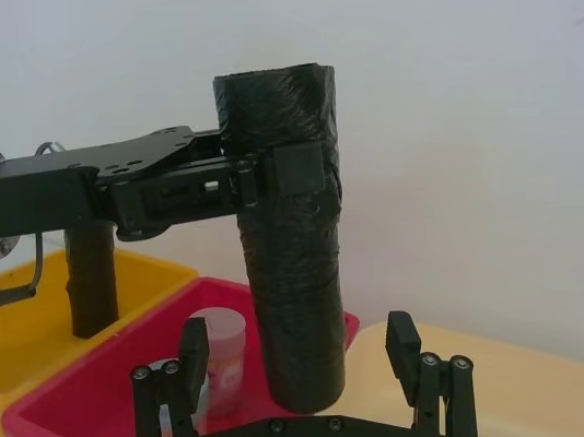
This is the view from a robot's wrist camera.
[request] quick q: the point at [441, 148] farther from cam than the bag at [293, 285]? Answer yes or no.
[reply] yes
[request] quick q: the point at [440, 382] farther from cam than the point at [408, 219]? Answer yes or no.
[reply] no
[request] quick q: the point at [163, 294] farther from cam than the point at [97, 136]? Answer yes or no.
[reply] no
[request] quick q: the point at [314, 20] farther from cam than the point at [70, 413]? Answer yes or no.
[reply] yes
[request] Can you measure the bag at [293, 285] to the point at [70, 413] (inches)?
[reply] 9.2
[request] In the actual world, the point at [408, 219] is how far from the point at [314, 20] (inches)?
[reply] 9.2
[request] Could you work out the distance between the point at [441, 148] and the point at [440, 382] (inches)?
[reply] 13.6
